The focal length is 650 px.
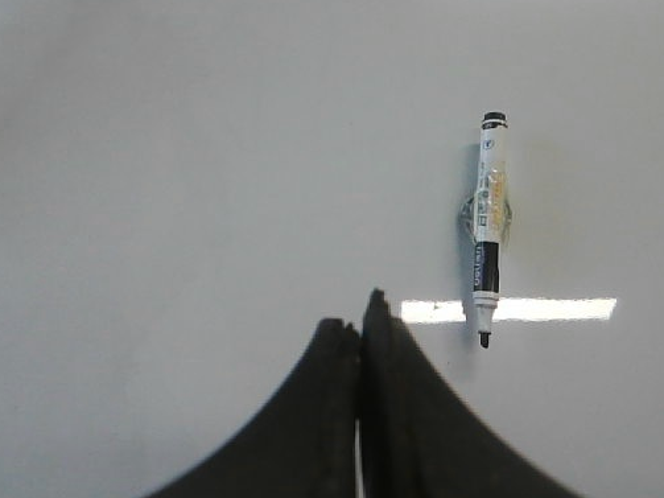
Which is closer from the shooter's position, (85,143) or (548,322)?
(548,322)

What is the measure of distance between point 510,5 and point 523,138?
9.0cm

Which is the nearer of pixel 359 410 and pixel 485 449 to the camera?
pixel 485 449

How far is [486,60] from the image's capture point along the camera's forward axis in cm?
40.3

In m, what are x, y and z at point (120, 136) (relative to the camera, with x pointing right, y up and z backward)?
(-0.128, 0.069, -0.400)

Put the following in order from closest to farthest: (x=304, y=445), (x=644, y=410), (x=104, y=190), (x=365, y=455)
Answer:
(x=304, y=445), (x=365, y=455), (x=644, y=410), (x=104, y=190)

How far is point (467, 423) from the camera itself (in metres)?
0.09

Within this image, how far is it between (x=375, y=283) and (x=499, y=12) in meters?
0.19

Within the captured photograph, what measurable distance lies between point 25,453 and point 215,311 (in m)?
0.12

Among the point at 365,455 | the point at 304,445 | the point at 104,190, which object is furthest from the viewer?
the point at 104,190

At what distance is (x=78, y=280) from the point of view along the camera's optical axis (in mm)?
384

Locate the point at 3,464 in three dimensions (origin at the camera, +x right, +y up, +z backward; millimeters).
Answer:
(-176, -115, -367)

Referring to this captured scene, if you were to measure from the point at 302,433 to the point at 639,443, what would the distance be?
0.34 meters

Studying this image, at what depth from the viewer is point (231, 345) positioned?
0.38m

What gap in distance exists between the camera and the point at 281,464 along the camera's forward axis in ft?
0.24

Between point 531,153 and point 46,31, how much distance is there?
31.2cm

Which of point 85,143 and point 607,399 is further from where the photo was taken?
point 85,143

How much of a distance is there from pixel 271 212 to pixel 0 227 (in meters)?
0.16

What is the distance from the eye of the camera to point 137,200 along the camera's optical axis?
392 mm

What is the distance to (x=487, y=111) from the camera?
0.40m

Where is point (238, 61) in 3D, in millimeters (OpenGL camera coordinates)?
(-59, 118, -407)

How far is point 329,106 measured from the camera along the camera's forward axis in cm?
40.0

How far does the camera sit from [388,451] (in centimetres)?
8.5
